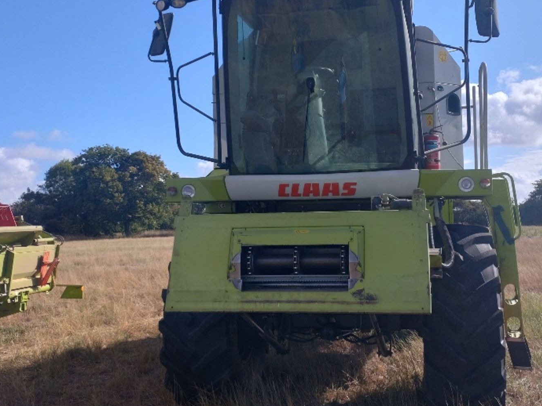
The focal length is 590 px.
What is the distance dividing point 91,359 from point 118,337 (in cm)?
87

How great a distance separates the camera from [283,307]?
11.8 ft

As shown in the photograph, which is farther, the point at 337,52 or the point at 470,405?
the point at 337,52

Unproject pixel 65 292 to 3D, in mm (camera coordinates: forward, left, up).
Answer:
(7289, 2449, -1064)

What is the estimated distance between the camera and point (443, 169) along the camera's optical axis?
5.12 metres

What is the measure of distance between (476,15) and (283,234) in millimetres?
2233

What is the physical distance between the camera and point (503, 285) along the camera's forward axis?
448 centimetres

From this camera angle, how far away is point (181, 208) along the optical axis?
171 inches

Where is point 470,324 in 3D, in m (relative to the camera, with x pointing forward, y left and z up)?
(3.67, -1.24, -0.76)

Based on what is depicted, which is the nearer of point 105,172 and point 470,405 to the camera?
point 470,405

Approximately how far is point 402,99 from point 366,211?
1082 mm

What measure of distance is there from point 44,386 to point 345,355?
2.68m

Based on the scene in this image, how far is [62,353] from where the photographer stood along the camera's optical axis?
19.8 ft

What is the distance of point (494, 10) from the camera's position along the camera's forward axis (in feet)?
14.1

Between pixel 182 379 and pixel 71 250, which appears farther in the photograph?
pixel 71 250

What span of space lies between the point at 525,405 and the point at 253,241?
227 cm

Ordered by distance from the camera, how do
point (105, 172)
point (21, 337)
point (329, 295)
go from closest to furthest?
point (329, 295)
point (21, 337)
point (105, 172)

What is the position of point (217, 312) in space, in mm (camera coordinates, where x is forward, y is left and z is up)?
(4189, 371, -763)

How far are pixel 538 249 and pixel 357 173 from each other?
49.9 feet

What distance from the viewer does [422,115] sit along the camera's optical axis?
4.90m

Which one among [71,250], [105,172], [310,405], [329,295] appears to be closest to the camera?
[329,295]

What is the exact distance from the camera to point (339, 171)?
437 centimetres

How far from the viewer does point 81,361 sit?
19.7ft
